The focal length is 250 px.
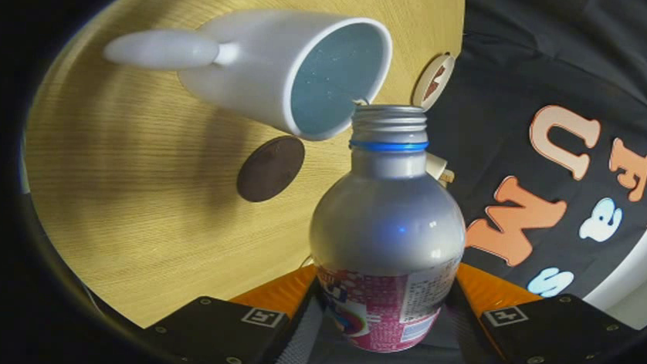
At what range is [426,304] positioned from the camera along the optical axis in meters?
0.096

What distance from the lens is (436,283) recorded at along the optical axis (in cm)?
9.0

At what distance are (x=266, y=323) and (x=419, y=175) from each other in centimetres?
9.3

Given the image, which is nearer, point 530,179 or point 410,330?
point 410,330

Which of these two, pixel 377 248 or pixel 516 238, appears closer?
pixel 377 248

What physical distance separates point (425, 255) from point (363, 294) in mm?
34

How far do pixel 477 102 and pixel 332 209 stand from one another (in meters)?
0.823

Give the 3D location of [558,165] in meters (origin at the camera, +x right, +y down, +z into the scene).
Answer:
(0.797, -0.052, 0.571)

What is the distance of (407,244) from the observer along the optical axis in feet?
0.275

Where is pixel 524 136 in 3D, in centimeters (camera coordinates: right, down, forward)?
(65.8, -17.1, 61.2)

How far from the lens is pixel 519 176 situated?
63.8 centimetres

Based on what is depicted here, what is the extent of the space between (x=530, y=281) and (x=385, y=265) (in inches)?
39.44

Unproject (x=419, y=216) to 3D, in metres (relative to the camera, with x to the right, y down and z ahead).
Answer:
(0.034, 0.015, 0.086)

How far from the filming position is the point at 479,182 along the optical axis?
701 millimetres

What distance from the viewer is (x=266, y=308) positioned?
0.097 metres

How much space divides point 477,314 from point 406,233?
0.176 feet

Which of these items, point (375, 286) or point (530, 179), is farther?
point (530, 179)

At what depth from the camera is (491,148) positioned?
26.43 inches

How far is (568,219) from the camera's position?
1.851 feet

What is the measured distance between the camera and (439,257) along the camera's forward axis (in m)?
0.084

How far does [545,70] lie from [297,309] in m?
1.057
